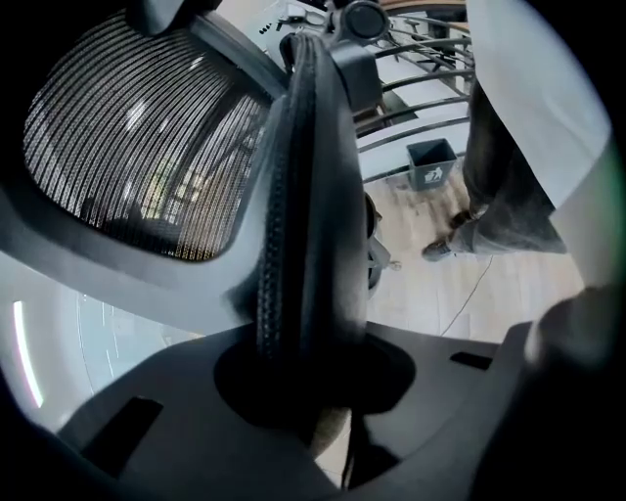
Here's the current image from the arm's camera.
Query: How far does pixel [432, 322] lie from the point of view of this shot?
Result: 69.0cm
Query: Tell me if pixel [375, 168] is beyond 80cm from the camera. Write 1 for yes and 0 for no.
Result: 1
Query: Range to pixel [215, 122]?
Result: 58.7cm
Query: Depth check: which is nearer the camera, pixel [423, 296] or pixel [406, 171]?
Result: Pixel [423, 296]
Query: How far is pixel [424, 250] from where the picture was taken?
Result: 78.8cm
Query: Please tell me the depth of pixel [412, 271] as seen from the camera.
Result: 81.9cm
